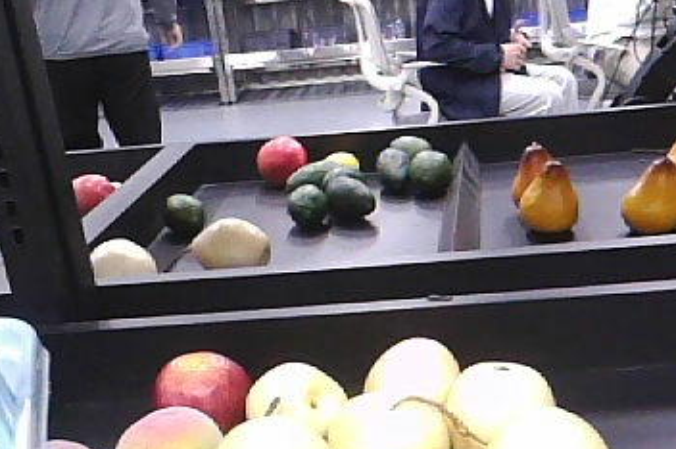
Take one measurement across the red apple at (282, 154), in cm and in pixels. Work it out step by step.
Actual size ≈ 7.9 cm
Endpoints: (261, 177), (296, 141)
Size in the image = √((296 - 261)² + (177 - 141)²) = 50 px
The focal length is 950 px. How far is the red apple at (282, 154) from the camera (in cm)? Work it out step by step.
Distance from the camera = focal length × actual size / size in the image = 950 × 7.9 / 50 = 150.1 cm
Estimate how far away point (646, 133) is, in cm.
153.6
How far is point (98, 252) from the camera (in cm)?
102.0
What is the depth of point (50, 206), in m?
0.852
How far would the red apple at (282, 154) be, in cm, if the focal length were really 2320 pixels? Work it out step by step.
Distance from the camera = focal length × actual size / size in the image = 2320 × 7.9 / 50 = 366.6 cm
